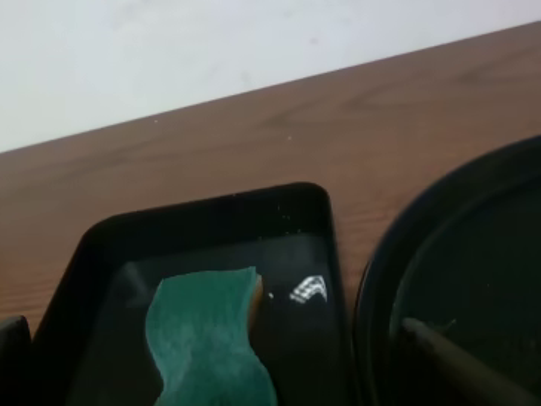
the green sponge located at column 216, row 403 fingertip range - 159 mm
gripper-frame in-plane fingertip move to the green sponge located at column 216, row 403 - right: 3 mm, then down: 131 mm
